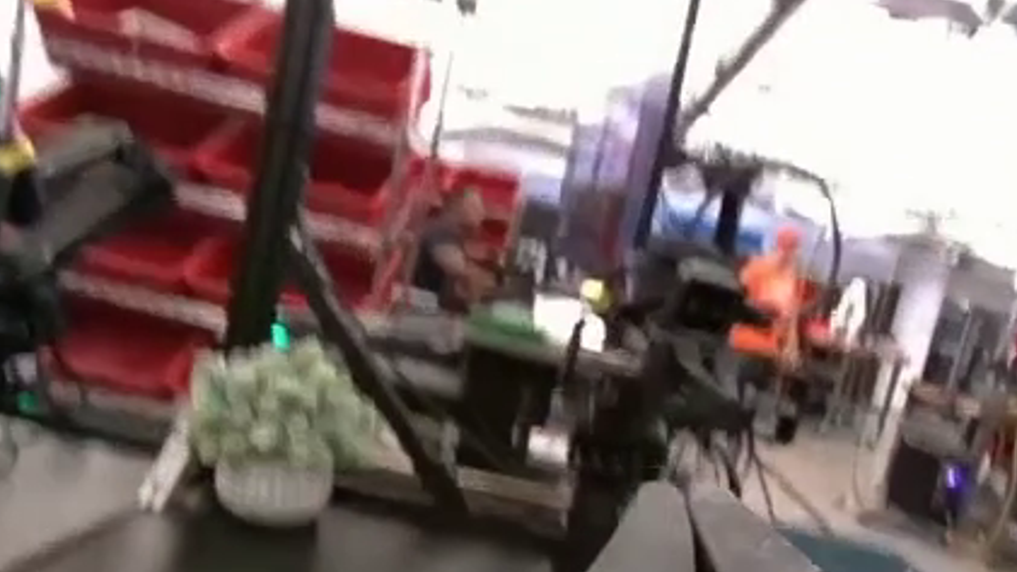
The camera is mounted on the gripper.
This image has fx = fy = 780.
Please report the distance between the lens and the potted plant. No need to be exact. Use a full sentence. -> Seen from the camera, the potted plant lies at a depth of 63 cm.
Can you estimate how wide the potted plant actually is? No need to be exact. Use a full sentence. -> The estimated width of the potted plant is 15 cm.
